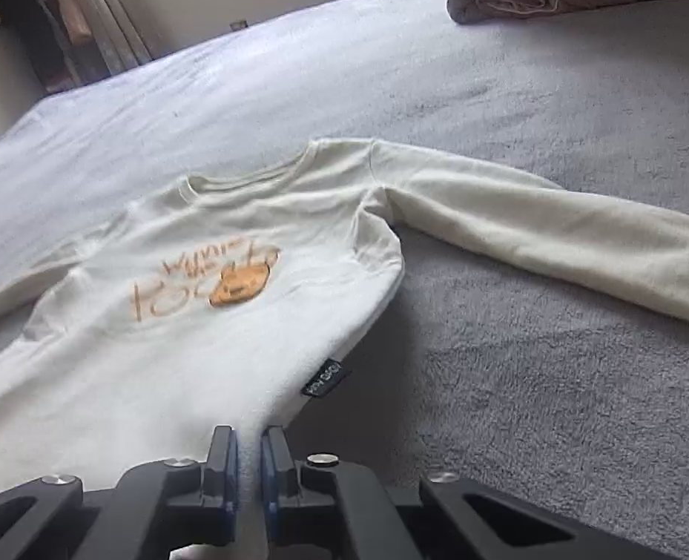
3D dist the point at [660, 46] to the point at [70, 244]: 0.737 meters
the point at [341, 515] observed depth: 0.081 meters
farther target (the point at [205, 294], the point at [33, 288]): The point at [33, 288]
